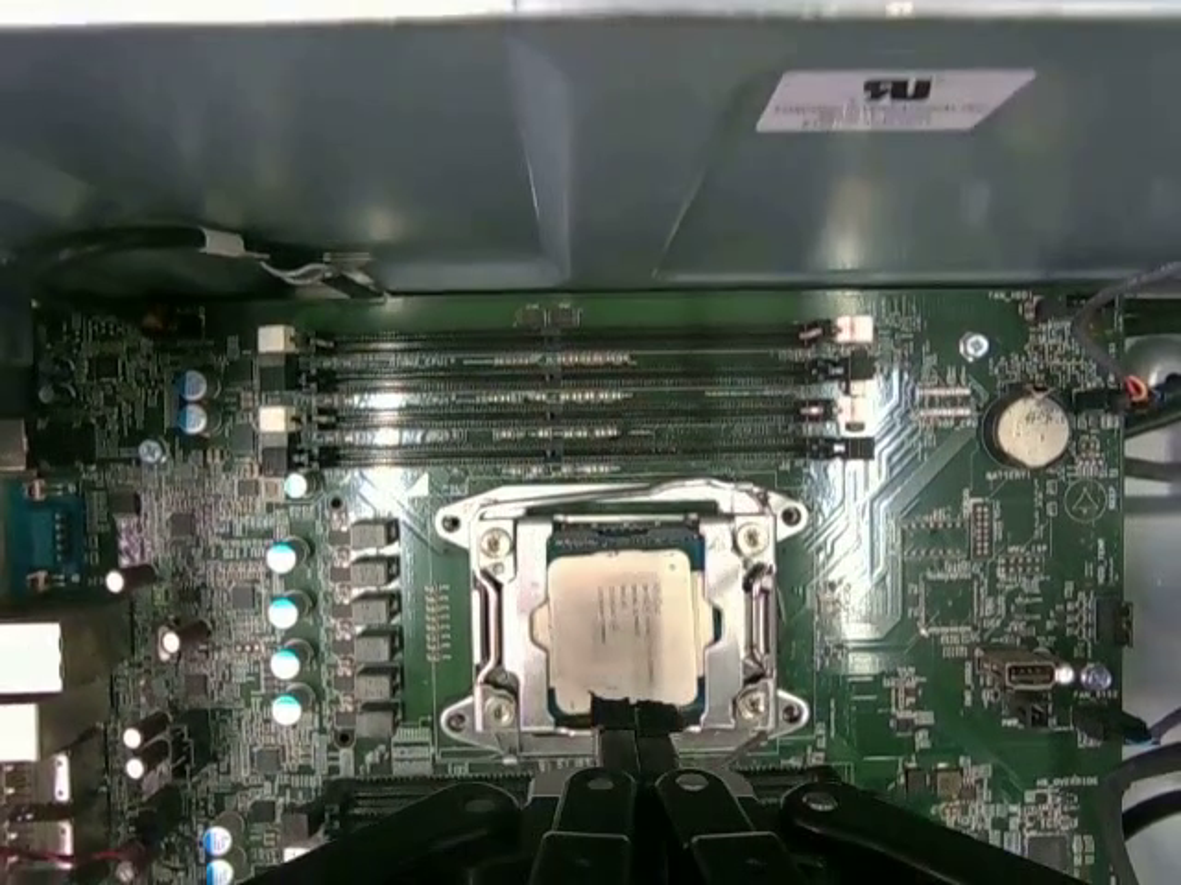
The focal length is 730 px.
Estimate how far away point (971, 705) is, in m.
0.210
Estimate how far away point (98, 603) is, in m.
0.193
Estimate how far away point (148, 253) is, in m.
0.155
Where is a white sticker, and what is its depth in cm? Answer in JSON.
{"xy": [814, 100], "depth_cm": 9.1}
